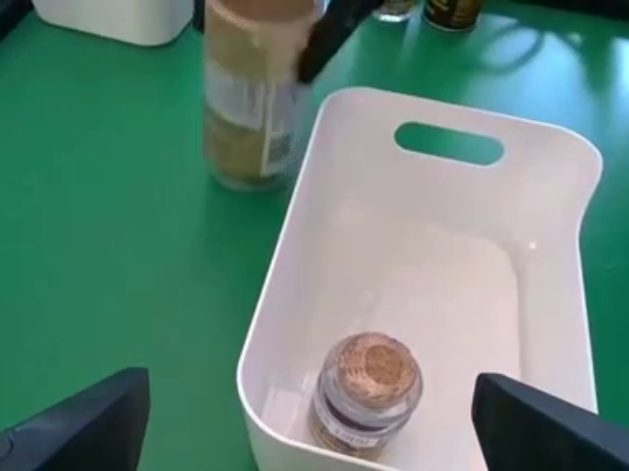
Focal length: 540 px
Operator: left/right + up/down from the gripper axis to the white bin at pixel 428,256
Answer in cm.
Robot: Right by 8.7 centimeters; down by 2.7 centimeters.
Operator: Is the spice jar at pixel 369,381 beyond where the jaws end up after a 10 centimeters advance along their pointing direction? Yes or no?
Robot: No.
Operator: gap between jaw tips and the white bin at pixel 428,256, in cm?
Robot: Around 22.9 centimeters.
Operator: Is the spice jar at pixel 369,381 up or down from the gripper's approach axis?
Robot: Down.
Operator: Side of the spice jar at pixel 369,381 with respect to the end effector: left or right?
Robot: Right.
